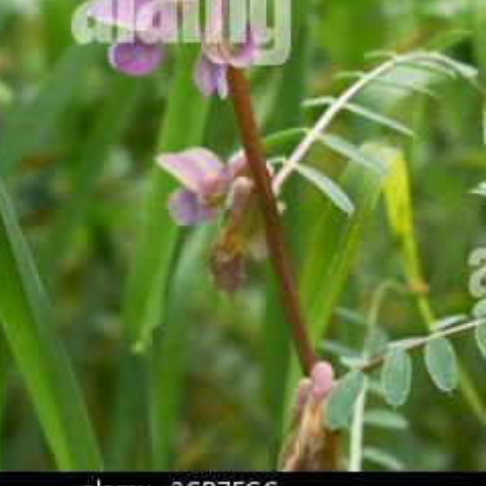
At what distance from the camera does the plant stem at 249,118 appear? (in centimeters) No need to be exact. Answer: 35
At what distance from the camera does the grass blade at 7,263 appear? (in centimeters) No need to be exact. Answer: 37
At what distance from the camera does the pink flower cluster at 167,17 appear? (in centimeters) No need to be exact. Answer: 33
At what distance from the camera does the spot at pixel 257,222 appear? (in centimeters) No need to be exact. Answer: 37
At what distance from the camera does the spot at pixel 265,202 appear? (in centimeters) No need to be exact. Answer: 36
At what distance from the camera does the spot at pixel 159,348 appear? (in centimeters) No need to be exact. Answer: 47
